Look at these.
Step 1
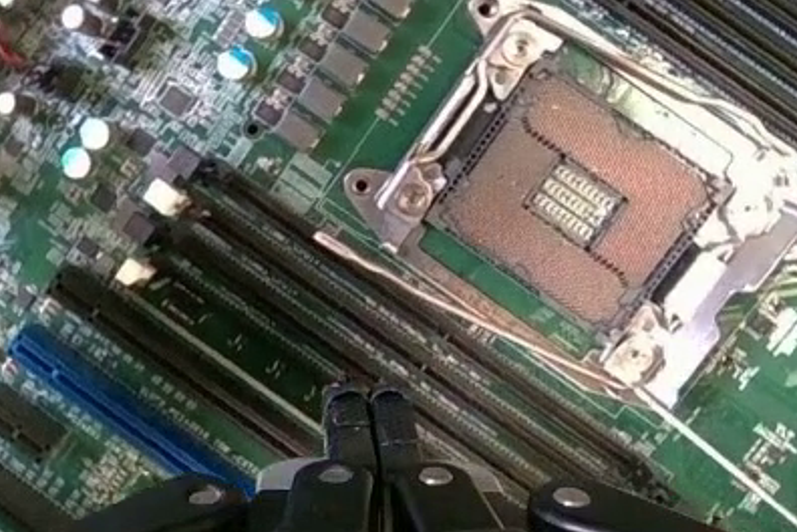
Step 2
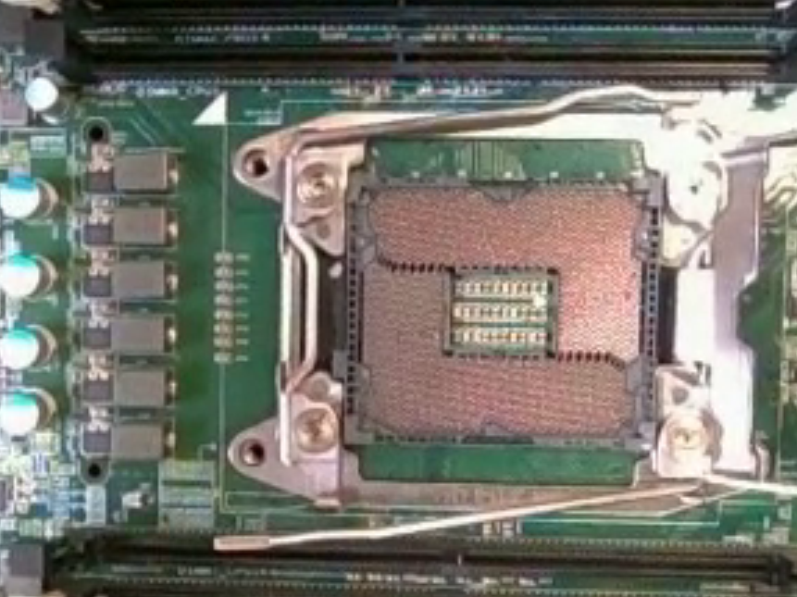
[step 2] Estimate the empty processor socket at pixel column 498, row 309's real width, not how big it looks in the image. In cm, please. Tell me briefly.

Just about 5.8 centimetres.

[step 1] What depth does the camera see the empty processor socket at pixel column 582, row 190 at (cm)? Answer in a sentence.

The empty processor socket at pixel column 582, row 190 sits about 20.3 centimetres away.

